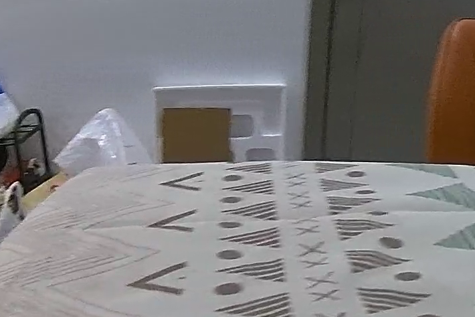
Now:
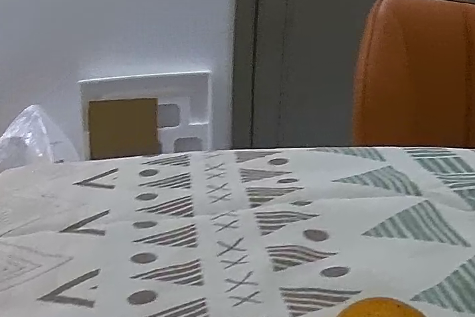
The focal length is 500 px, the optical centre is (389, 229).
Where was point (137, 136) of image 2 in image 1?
[210, 144]
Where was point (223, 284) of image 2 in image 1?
[304, 281]
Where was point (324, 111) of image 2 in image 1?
[394, 129]
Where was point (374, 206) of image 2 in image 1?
[446, 219]
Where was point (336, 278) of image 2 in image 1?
[409, 282]
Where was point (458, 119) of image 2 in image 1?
out of view
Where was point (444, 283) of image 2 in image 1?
out of view
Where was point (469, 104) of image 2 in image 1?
out of view
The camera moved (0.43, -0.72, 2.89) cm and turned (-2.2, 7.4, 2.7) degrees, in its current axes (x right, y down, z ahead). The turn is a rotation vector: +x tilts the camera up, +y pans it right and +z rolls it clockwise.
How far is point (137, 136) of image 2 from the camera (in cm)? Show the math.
Same point in image 1: (210, 144)
Lens distortion: too large to triangulate
Estimated depth ≈ 146.4 cm
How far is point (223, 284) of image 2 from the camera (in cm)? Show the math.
Same point in image 1: (304, 281)
Lens distortion: too large to triangulate
Estimated depth ≈ 29.5 cm
